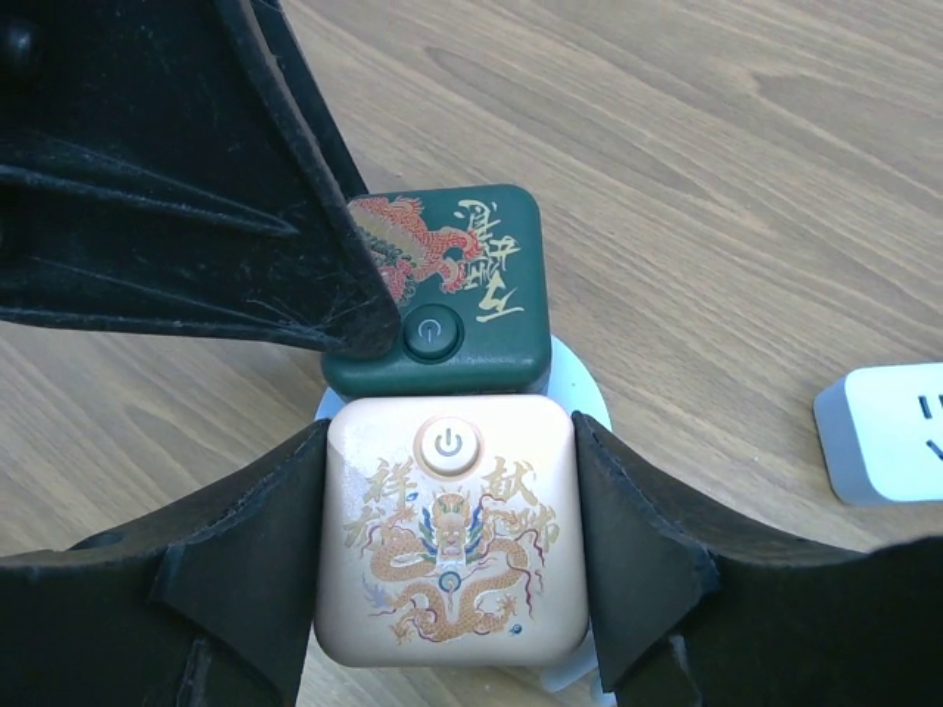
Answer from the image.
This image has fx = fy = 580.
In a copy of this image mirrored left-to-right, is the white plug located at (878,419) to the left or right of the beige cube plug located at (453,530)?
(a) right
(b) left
b
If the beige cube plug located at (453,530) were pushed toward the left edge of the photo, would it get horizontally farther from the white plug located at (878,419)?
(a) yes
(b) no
a
